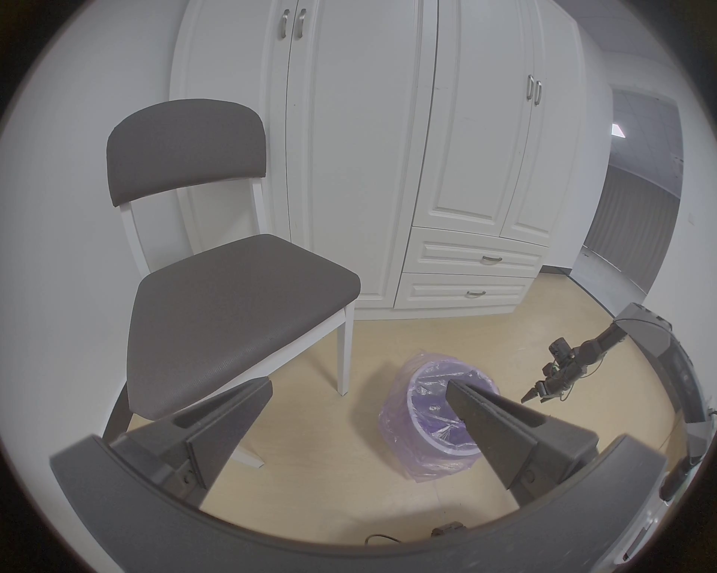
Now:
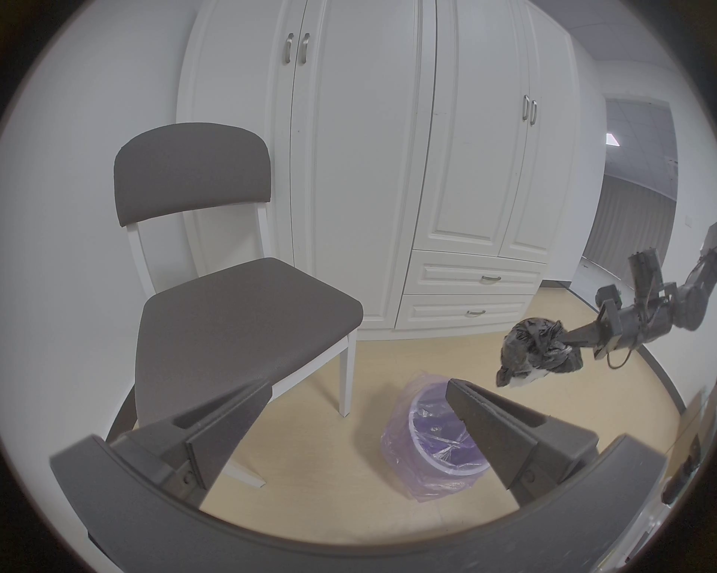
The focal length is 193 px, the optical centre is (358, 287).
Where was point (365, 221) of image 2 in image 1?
[363, 196]
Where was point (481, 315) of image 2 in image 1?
[480, 296]
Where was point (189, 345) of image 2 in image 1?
[181, 319]
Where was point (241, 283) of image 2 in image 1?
[236, 258]
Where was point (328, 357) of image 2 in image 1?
[324, 332]
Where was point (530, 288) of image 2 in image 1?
[531, 271]
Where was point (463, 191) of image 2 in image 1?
[465, 168]
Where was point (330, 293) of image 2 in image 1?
[327, 266]
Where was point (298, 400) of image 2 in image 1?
[297, 379]
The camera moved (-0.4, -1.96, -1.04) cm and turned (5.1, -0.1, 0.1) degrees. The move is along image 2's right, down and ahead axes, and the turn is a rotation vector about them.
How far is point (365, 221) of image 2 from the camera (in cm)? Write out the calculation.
In image 1: (363, 196)
Lens distortion: small
Without the rotation = (363, 196) rotated by (-5.1, 0.1, -0.1) degrees = (363, 216)
Parallax in y = 216 - 221 = -5 px, too small to triangulate
Depth by eye ~ 58.8 cm
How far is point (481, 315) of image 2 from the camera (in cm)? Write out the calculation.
In image 1: (480, 296)
Lens distortion: too large to triangulate
Depth by eye ~ 85.1 cm
